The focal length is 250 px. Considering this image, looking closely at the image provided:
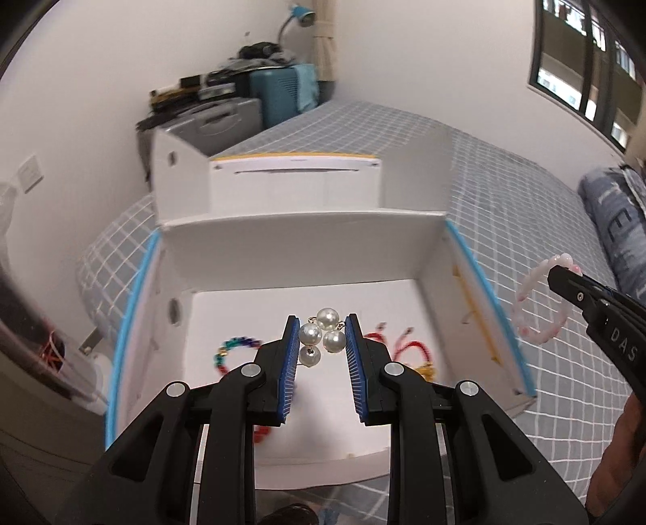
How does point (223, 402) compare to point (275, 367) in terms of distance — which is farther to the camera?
point (275, 367)

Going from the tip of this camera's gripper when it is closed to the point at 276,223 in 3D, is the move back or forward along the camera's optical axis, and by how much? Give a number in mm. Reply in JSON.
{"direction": "forward", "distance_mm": 120}

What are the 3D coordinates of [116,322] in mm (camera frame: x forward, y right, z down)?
(273, -309, 86)

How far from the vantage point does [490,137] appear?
2.819 feet

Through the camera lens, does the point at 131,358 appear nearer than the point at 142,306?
Yes

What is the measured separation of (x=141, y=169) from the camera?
710mm

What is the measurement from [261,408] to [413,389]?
0.05m

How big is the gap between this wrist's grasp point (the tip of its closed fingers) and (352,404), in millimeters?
154

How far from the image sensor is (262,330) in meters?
0.29

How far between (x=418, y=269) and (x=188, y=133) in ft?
2.41

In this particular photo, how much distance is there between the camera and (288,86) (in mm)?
851

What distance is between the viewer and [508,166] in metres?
0.77

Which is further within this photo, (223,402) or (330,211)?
(330,211)

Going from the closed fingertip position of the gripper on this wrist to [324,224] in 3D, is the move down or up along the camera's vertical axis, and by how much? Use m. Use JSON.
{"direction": "up", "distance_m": 0.077}

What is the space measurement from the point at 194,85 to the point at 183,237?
796 mm

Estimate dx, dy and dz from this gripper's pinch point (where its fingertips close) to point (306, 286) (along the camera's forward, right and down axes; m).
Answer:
(0.201, -0.019, -0.007)

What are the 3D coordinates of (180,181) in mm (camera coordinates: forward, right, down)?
(280, -189, -112)

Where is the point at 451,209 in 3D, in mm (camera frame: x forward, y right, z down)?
(528, 311, -133)

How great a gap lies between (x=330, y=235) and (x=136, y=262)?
0.33 metres

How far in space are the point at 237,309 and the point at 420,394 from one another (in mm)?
274

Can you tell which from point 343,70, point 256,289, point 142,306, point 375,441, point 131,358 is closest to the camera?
point 131,358

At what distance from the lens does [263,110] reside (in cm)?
84.7

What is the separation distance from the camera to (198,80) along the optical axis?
2.051 feet

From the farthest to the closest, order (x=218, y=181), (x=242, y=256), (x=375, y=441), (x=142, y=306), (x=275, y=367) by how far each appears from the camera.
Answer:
1. (x=218, y=181)
2. (x=242, y=256)
3. (x=375, y=441)
4. (x=142, y=306)
5. (x=275, y=367)

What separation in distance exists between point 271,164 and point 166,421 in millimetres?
455

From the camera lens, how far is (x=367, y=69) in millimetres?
935

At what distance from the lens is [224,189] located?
0.43 m
